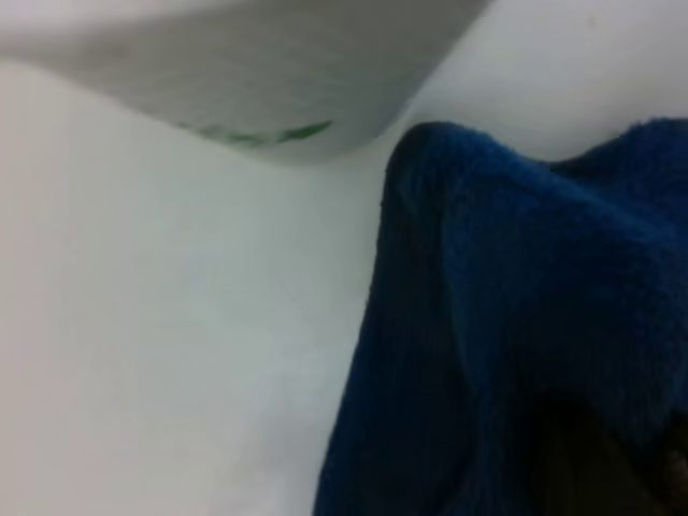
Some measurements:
depth of the cloth at (x=538, y=324): 0.116 m
camera-to-point at (x=438, y=85) distance: 0.158 m
the cloth at (x=538, y=324) → the point at (x=60, y=219) length: 0.113 m
depth reading for the point at (x=16, y=380): 0.157 m
depth to the point at (x=60, y=219): 0.159 m
